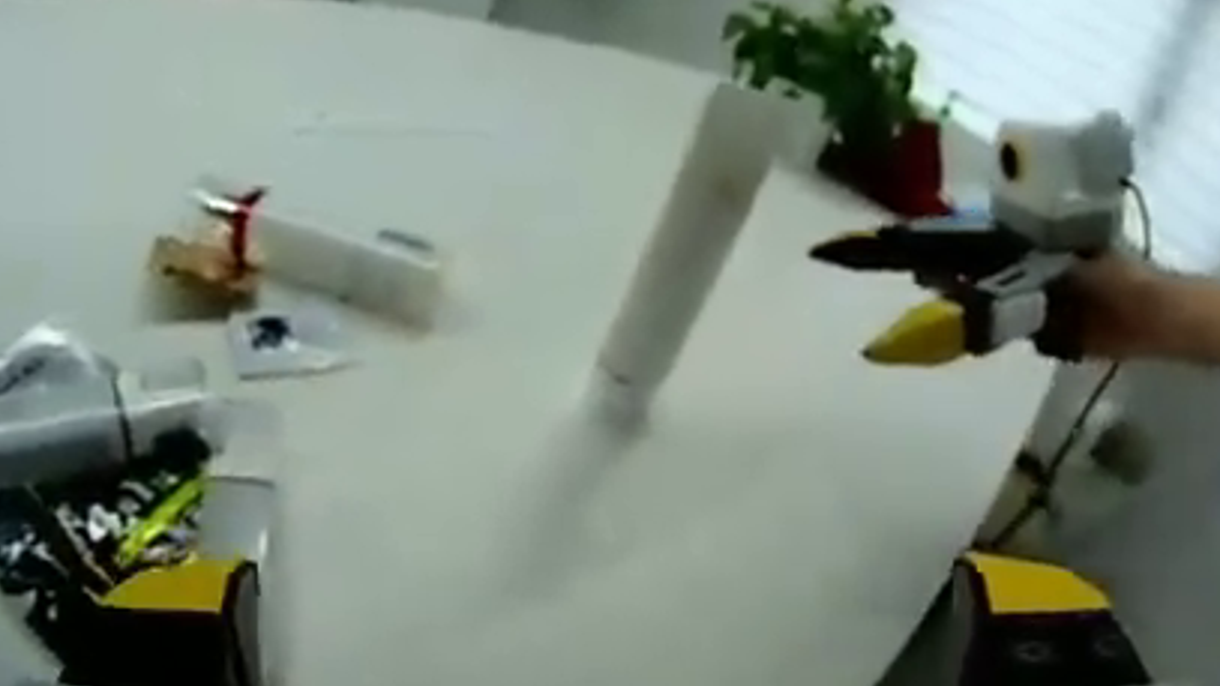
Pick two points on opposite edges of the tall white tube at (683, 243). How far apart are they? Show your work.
Real size ≈ 16.9 cm
Endpoints: (597, 387), (772, 97)
Size in the image = √((772 - 597)² + (387 - 97)²) = 339 px
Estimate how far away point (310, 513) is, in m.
0.23
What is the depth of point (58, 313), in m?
0.24
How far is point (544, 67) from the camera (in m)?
1.03
